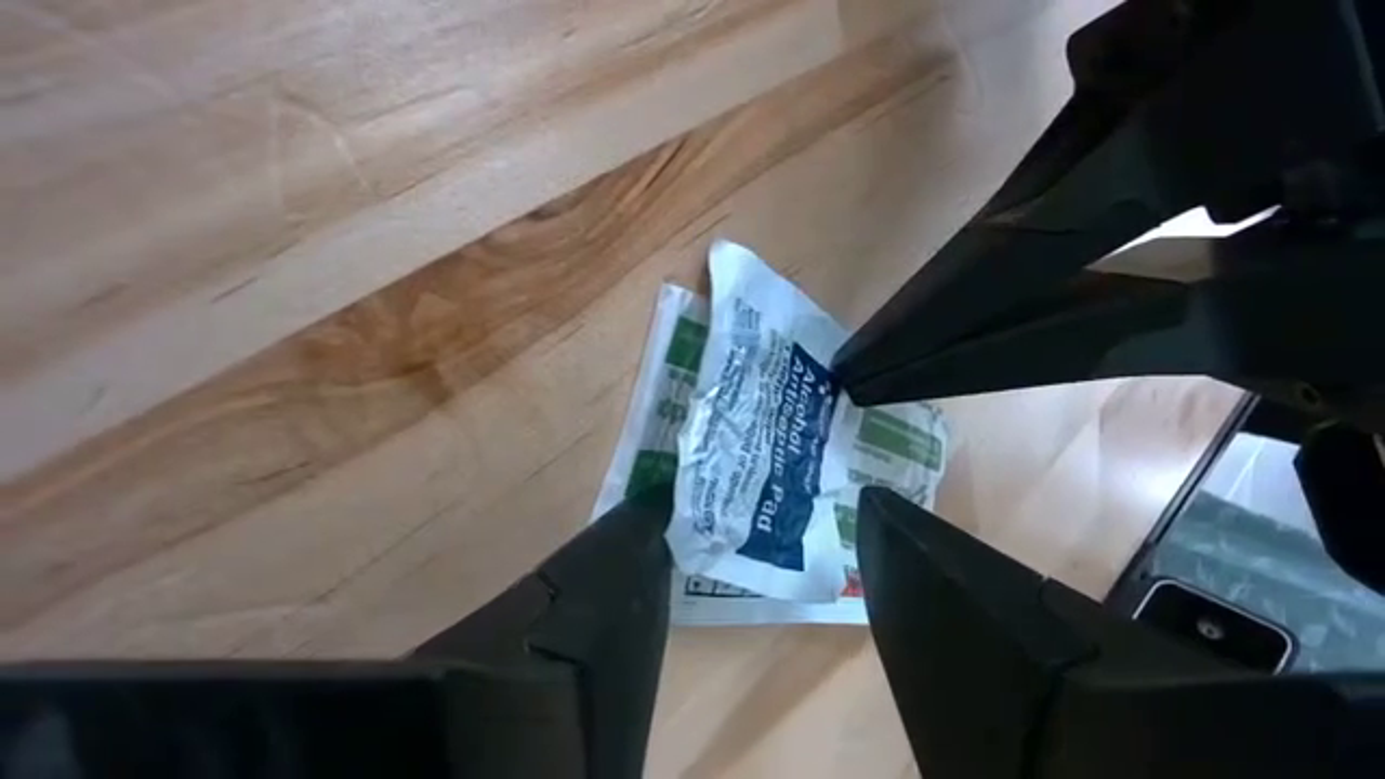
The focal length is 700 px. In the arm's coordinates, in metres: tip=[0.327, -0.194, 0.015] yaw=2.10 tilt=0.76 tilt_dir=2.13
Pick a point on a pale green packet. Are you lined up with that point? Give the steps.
Pale green packet: at (901, 433)
Going straight down, the gripper lands at: (733, 504)
Offset right in the image ~ 0.048 m
Offset up in the image ~ 0.000 m
Image right, in the arm's axes = (cos(yaw), sin(yaw)) = (cos(2.10), sin(2.10)) = (-0.505, 0.863)
Image up, in the arm's axes = (-sin(yaw), cos(yaw)) = (-0.863, -0.505)
Move = offset right * image right + offset up * image up = 0.048 * (-0.505, 0.863) + 0.000 * (-0.863, -0.505) = (-0.024, 0.041) m
New position = tip + move = (0.327, -0.194) + (-0.024, 0.041) = (0.303, -0.153) m
Length of the move = sqrt((-0.024)**2 + 0.041**2) = 0.048 m
Lined up (within 0.02 m)? 0.048 >= 0.02, so no
